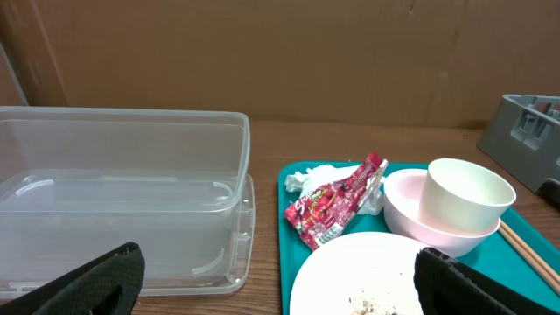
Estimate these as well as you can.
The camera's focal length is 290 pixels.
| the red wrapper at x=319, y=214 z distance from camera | 0.316 meters |
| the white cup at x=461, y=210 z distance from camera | 0.261 meters |
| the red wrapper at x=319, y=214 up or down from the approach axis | Down |
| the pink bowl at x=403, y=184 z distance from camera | 0.362 meters |
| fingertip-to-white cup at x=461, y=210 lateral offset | Right 0.168 meters |
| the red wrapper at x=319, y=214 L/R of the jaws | Right |
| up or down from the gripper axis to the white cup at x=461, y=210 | Down |
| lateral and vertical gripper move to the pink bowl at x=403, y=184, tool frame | Right 0.157 meters, down 0.116 meters |
